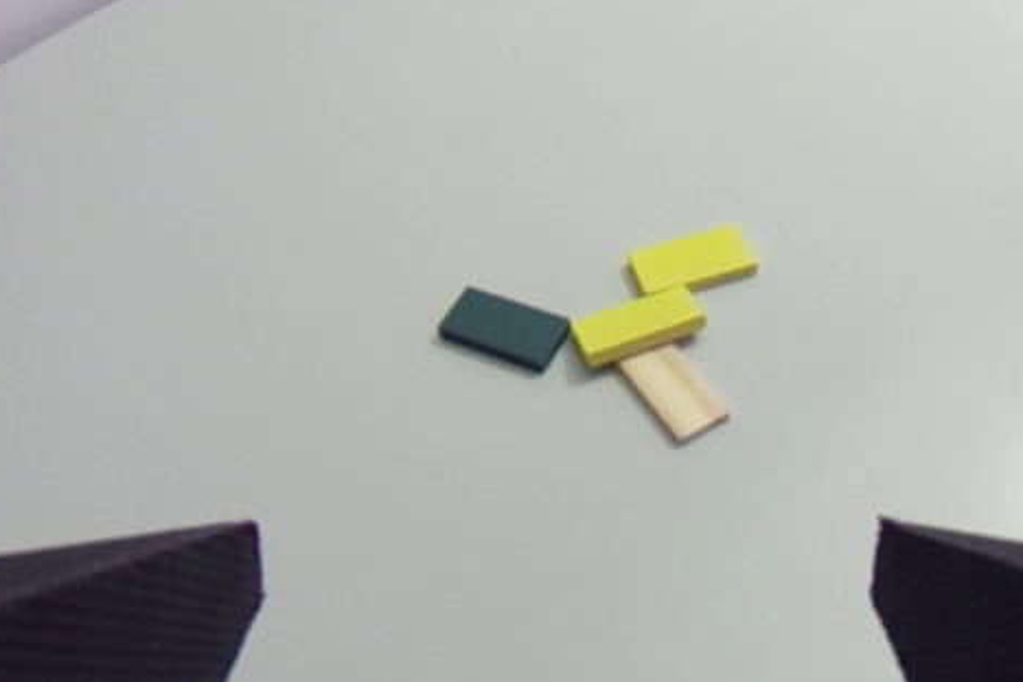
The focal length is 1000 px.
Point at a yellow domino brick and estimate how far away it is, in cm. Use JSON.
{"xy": [636, 325], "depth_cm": 33.1}
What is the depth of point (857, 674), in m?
0.251
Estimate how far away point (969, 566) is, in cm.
8.8
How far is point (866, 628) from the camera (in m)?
0.259
